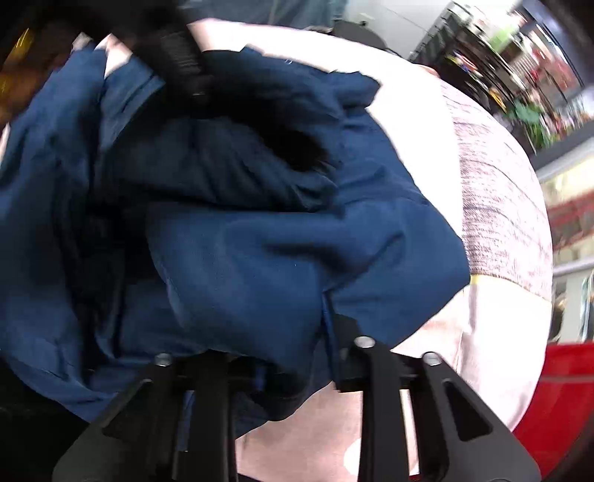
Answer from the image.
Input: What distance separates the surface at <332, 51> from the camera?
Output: Estimated at 30.0 cm.
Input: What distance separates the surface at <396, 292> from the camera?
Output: Estimated at 11.6 cm.
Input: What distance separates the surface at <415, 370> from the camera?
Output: Estimated at 6.4 cm.
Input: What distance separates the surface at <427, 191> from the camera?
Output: Estimated at 24.6 cm.
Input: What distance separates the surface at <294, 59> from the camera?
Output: Estimated at 27.9 cm.
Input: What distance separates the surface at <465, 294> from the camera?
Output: Estimated at 20.5 cm.
